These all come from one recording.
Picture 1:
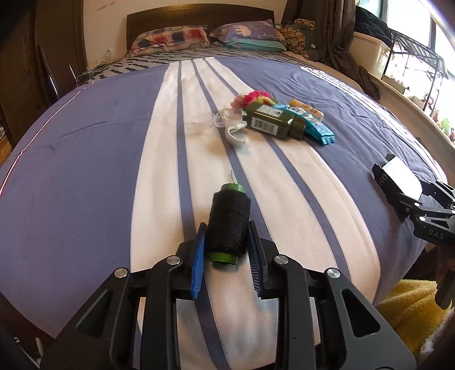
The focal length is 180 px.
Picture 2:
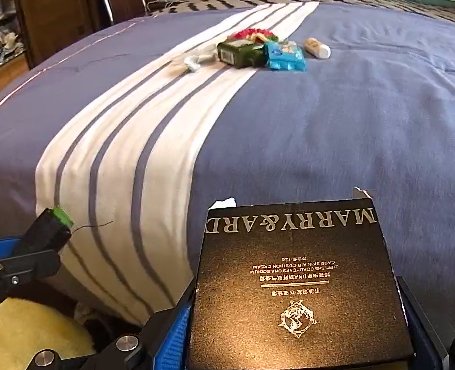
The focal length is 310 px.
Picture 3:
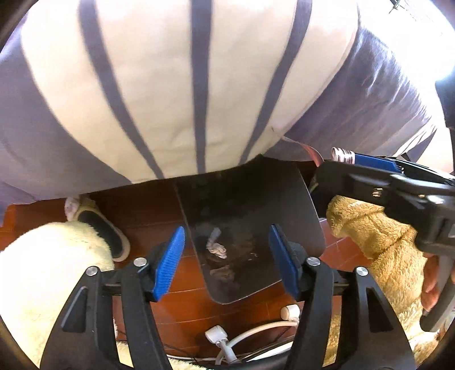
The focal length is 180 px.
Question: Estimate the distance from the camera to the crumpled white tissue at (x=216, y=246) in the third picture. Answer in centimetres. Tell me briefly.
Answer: Roughly 20.7 centimeters.

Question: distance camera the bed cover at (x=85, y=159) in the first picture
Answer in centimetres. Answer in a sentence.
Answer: Its depth is about 17.4 centimeters.

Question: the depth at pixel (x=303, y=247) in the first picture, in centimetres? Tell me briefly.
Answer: Somewhere near 11.4 centimeters.

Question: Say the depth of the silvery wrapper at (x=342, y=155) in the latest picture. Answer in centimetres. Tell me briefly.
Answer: Approximately 12.5 centimeters.

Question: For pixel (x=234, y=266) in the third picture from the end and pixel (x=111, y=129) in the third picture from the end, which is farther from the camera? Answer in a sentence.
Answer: Pixel (x=111, y=129) in the third picture from the end is farther.

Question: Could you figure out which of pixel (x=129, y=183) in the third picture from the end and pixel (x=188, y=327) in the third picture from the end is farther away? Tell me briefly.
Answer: Farther: pixel (x=129, y=183) in the third picture from the end

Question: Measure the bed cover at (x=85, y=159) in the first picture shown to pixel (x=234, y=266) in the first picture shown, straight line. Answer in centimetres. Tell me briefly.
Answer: About 22.2 centimeters apart.

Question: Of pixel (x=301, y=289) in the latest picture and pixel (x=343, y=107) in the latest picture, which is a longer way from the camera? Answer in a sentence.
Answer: The more distant is pixel (x=343, y=107) in the latest picture.

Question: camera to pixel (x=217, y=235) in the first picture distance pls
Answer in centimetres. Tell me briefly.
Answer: Roughly 10.1 centimeters from the viewpoint.

